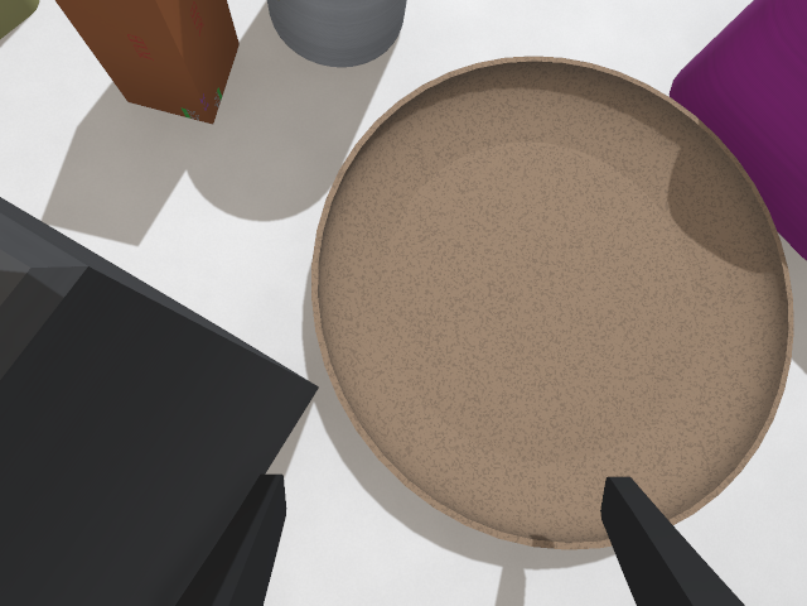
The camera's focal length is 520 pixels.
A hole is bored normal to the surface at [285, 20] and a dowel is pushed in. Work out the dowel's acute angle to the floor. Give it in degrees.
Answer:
0 degrees
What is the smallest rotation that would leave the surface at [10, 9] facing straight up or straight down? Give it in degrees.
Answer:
90 degrees
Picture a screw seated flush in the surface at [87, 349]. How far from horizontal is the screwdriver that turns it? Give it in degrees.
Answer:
0 degrees
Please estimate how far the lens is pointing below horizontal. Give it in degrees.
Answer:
78 degrees
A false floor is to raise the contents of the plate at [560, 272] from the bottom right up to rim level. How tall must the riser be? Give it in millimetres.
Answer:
19 mm
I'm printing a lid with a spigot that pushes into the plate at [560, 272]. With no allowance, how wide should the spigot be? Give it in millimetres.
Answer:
166 mm
